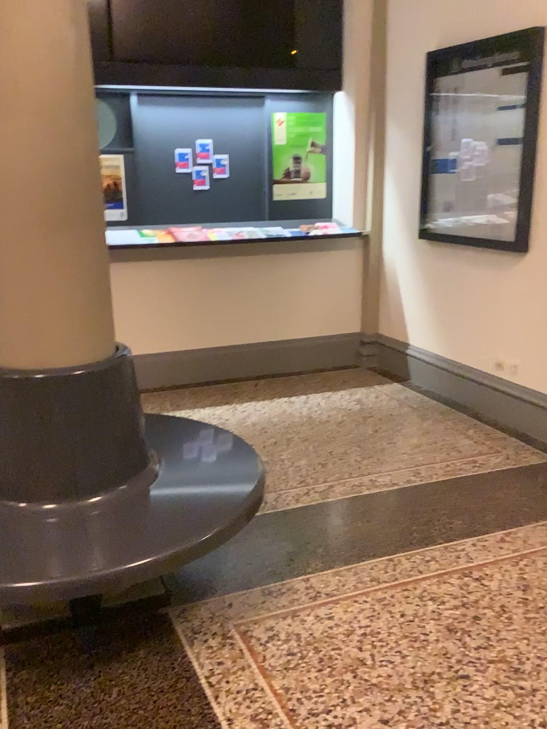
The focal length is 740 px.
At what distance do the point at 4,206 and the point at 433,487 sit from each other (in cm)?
226

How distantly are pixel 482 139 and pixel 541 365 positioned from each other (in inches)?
51.9

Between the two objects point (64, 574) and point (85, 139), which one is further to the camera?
point (85, 139)

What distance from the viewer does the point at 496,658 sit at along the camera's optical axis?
7.35 ft

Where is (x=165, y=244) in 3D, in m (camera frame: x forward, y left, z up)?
(4.87, 0.71, 0.79)

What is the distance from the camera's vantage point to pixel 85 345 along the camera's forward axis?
236cm

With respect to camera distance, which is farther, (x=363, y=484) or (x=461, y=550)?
(x=363, y=484)

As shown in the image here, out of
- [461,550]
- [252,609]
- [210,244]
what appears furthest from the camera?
[210,244]

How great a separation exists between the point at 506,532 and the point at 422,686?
1057mm

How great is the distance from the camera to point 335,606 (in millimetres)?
2531

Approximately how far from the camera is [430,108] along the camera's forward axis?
15.2 feet

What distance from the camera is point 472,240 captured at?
4.38 meters

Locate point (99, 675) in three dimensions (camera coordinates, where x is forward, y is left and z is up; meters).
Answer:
(2.18, 0.52, -0.92)

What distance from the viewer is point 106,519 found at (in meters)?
2.24

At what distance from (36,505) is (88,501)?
0.52 feet

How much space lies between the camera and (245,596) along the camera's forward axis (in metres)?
2.60

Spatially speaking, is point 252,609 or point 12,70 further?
point 252,609

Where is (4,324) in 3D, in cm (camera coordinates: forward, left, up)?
(220, 80, 12)

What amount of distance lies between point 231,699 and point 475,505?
160 cm

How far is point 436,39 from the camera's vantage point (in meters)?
4.50

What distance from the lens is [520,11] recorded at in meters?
3.83

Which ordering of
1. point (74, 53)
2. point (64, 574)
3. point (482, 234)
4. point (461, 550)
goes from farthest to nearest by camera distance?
point (482, 234) > point (461, 550) > point (74, 53) > point (64, 574)

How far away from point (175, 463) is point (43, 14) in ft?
4.85
